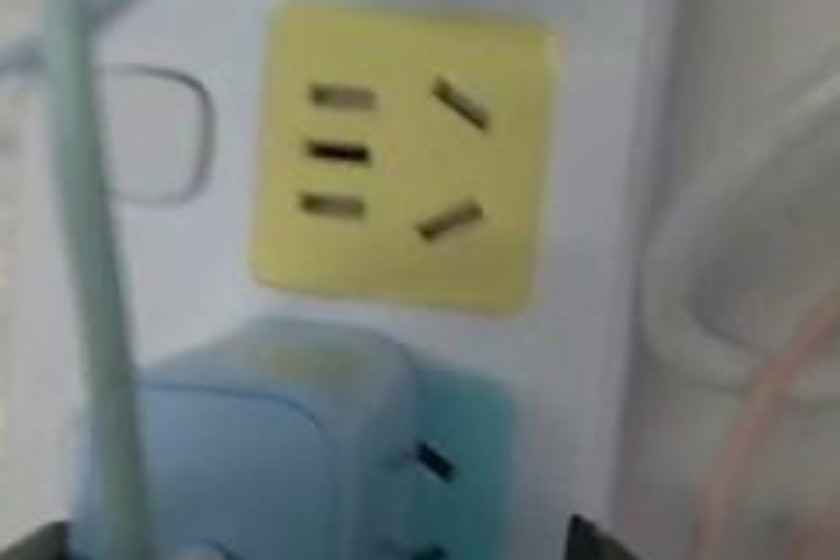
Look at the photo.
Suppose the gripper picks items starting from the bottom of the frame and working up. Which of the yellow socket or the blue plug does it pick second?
the yellow socket

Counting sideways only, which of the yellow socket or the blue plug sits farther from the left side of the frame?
the yellow socket

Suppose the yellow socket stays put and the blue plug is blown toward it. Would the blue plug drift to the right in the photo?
yes

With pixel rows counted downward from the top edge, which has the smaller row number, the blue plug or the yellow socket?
the yellow socket

